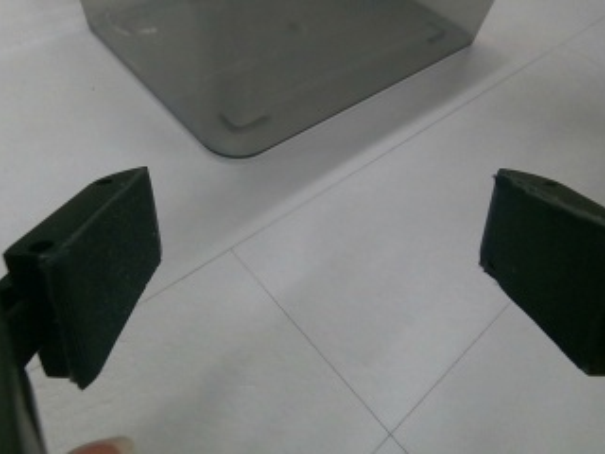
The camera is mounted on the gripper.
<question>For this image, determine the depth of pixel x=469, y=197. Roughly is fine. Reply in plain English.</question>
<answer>I'd say 8 inches.</answer>
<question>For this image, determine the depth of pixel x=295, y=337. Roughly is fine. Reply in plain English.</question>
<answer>I'd say 6 inches.</answer>
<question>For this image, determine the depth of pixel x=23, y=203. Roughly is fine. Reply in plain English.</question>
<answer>I'd say 7 inches.</answer>
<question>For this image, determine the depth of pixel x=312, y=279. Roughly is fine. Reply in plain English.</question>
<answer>I'd say 7 inches.</answer>
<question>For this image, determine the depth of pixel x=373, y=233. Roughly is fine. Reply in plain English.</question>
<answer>I'd say 7 inches.</answer>
